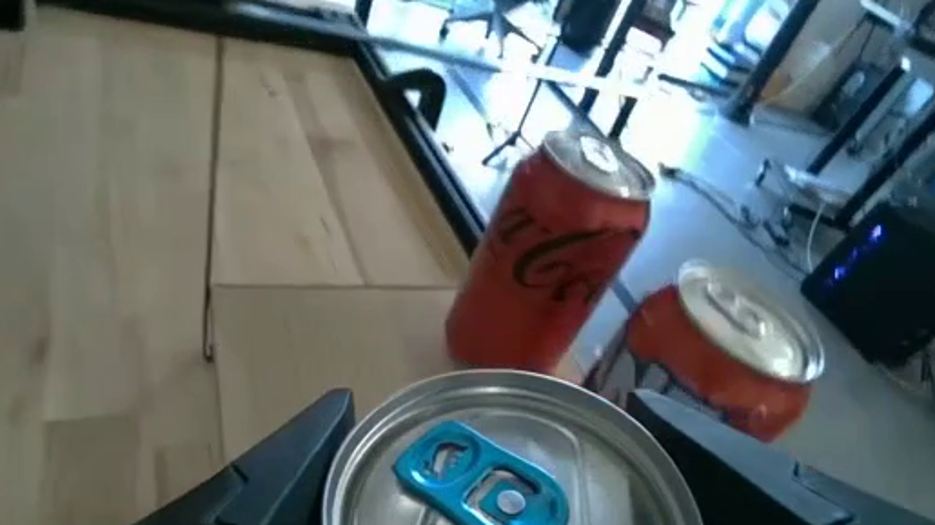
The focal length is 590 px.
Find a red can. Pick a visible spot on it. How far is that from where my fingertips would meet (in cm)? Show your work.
Where the fingertips would meet: pixel (507, 414), depth ~ 10.9 cm
Red can: pixel (570, 220), depth ~ 24.2 cm
Forward = object depth - fingertip depth = 24.2 - 10.9 = 13.3 cm
Right of the fingertips ~ 3.9 cm
Down from the fingertips ~ -5.7 cm
Distance = sqrt(forward**2 + right**2 + down**2) = sqrt(13.3**2 + 3.9**2 + (-5.7)**2) = 15.0 cm
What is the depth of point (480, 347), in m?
0.295
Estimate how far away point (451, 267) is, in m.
0.454
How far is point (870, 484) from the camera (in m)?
1.814
